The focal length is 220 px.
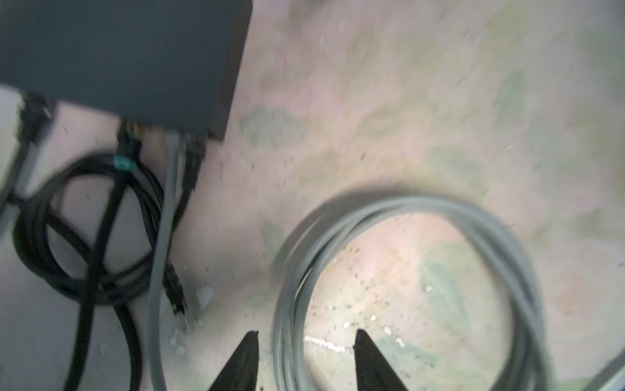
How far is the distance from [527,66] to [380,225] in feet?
0.51

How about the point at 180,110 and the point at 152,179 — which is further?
the point at 152,179

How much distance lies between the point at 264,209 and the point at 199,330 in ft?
0.32

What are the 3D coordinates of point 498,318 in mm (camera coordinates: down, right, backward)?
(73, 141, -159)

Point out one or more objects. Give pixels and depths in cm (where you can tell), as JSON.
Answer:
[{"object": "grey cable", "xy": [170, 189]}, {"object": "grey coil", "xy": [406, 271], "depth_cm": 16.1}, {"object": "teal-banded plug", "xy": [127, 145], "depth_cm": 15.6}]

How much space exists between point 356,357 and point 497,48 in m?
0.22

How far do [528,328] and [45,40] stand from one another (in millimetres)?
376

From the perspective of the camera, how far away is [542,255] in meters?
0.16

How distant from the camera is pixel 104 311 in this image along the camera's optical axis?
0.543ft

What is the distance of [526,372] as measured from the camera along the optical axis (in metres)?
0.16

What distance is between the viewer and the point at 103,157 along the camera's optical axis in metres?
0.16

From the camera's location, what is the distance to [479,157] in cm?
16.1

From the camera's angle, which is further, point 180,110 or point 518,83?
point 518,83

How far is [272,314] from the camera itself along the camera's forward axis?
6.40 inches

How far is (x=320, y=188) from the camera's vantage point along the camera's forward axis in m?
0.16

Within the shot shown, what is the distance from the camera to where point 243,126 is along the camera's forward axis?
166mm

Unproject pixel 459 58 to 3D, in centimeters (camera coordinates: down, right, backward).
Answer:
(-10.6, 11.5, -16.3)
